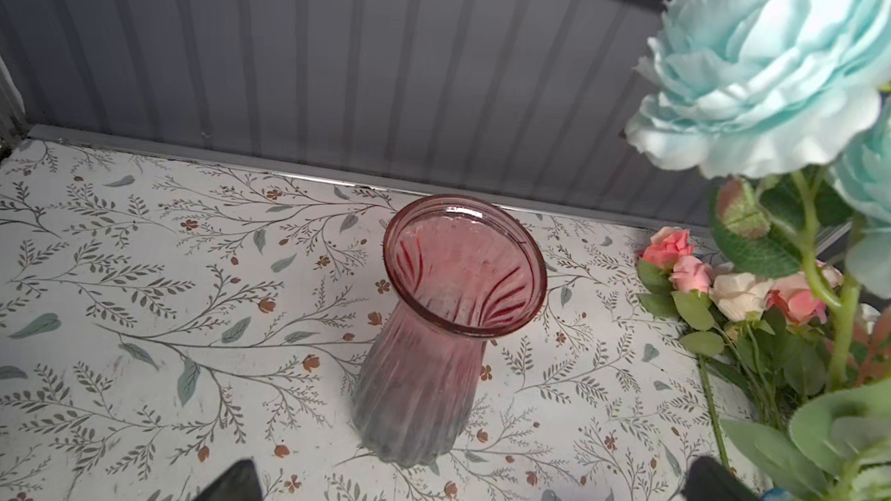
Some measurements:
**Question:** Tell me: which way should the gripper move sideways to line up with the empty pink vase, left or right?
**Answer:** Left.

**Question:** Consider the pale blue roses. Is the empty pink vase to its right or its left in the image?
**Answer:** Left.

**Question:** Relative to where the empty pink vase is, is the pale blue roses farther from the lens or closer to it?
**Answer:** Closer.

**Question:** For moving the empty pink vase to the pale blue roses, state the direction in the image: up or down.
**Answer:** Up.

